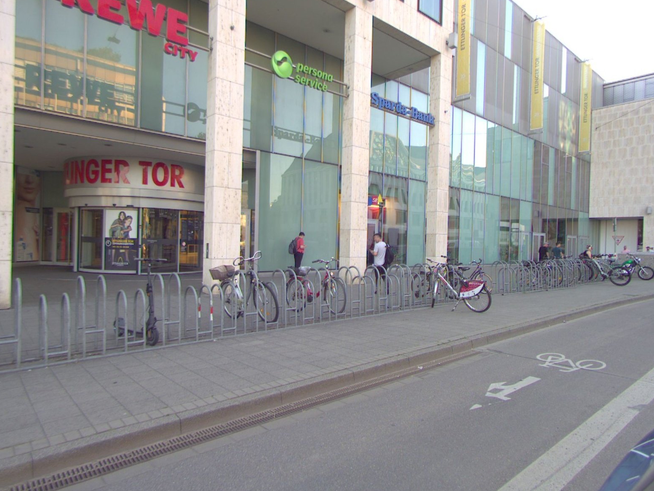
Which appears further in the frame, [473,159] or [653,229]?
[653,229]

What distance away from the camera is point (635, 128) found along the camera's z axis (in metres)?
37.7

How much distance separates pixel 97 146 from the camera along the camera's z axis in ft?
43.7

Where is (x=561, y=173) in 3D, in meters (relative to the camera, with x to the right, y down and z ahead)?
(22.96, -6.84, 42.13)

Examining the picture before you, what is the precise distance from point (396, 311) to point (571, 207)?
130 feet

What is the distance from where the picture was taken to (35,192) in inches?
718

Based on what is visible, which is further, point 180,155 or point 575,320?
point 180,155

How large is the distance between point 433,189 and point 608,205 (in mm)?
30132

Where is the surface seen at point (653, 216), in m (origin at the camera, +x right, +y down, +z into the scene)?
(27.71, -2.40, 36.82)

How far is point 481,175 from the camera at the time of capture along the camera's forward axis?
2637 centimetres

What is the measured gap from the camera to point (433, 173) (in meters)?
17.7

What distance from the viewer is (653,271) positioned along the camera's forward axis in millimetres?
20986

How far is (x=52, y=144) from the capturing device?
13128mm

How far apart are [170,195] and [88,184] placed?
285 centimetres

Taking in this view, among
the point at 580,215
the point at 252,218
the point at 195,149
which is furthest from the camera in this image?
the point at 580,215

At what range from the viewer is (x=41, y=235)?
18.6 meters

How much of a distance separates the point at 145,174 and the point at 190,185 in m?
1.67

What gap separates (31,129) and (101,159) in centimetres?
327

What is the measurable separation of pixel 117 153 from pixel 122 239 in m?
3.00

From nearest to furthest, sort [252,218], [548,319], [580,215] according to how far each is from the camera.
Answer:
[548,319]
[252,218]
[580,215]

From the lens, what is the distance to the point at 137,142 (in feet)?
42.4

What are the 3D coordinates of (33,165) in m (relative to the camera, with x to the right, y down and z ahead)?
(-12.50, -3.29, 17.21)

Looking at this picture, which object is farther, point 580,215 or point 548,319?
point 580,215
